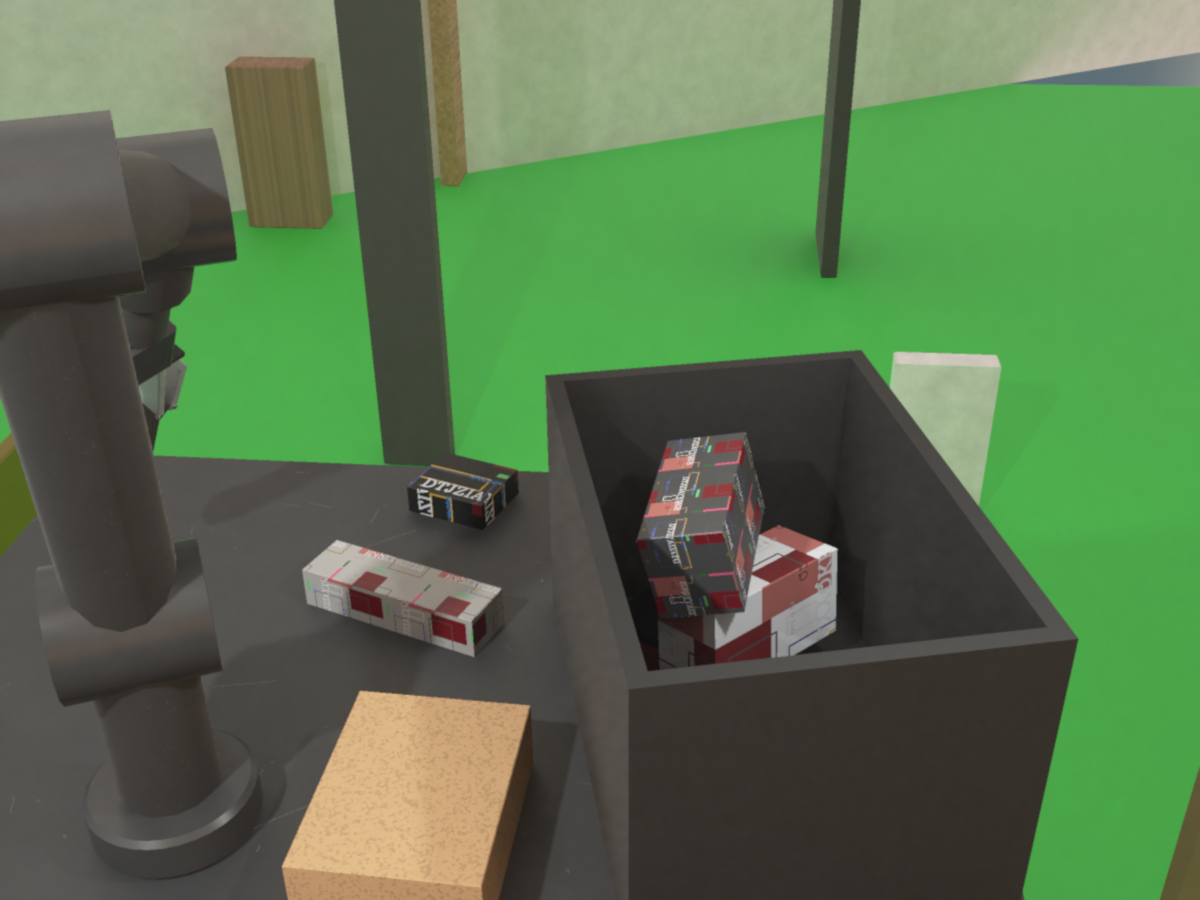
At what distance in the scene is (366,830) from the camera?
84.2 centimetres

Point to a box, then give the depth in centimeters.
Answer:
(463,490), 124.9 centimeters

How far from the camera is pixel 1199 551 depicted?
246.0 cm

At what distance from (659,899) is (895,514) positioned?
1.140ft

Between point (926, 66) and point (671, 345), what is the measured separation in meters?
2.463

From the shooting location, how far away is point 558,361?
3176mm

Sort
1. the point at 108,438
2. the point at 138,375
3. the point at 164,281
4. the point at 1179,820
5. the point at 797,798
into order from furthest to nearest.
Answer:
1. the point at 1179,820
2. the point at 138,375
3. the point at 164,281
4. the point at 797,798
5. the point at 108,438

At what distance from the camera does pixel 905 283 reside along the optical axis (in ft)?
11.695

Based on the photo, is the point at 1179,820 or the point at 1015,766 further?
the point at 1179,820

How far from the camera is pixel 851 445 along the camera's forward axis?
1.075 metres

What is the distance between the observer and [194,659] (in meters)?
0.821

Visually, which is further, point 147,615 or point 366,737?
point 366,737

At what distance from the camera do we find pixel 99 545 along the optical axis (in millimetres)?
746

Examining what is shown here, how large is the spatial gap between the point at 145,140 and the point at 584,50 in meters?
3.731

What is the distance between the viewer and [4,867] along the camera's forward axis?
89.2 cm

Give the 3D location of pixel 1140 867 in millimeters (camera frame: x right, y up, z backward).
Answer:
(747, -577, -1809)

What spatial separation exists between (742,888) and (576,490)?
0.905ft

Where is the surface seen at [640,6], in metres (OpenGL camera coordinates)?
(0.137, 1.497, -4.419)
